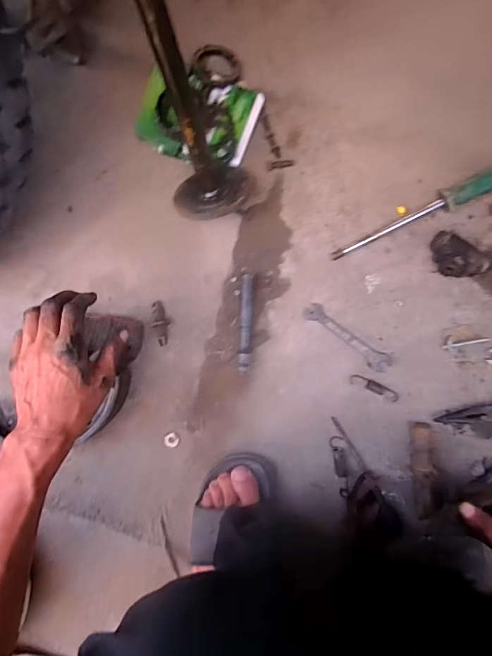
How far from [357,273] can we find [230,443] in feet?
0.955

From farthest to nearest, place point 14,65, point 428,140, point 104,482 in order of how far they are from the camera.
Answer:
point 104,482, point 428,140, point 14,65

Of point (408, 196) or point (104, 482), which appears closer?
point (408, 196)

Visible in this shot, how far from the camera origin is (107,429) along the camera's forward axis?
56.0 centimetres

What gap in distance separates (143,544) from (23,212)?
48.9 centimetres

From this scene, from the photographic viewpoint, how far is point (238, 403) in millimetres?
552

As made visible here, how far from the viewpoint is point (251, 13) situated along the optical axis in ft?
1.680

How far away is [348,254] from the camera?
1.736 ft

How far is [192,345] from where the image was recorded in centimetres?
55.2

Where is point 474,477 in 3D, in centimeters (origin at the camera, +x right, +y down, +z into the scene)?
(30.5, 19.9, 53.0)

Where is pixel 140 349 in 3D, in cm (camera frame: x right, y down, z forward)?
(-14.5, 3.0, 54.7)

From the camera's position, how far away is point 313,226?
0.531 m

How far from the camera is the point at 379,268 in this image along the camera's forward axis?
1.738 feet

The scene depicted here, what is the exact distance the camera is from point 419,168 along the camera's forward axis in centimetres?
51.4

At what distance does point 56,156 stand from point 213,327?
1.034 feet

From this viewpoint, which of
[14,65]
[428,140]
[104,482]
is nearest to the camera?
[14,65]

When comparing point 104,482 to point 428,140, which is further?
point 104,482

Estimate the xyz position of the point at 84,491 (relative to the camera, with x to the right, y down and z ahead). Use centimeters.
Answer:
(-23.0, 23.3, 56.8)

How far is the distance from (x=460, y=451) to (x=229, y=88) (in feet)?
1.858

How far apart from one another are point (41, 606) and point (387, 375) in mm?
576

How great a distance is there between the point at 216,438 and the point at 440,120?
1.685ft

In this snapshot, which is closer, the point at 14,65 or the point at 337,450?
the point at 14,65

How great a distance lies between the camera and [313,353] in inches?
21.07
